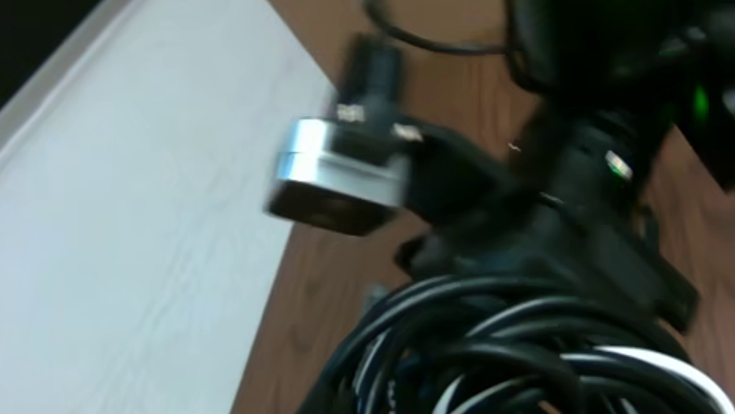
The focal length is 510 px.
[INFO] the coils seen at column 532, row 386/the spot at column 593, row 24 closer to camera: coils seen at column 532, row 386
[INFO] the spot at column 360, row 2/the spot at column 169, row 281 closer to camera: spot at column 169, row 281
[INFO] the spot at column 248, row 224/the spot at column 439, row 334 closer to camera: spot at column 439, row 334
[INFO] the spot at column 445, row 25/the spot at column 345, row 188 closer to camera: spot at column 345, row 188
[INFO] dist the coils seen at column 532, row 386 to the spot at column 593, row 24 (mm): 121
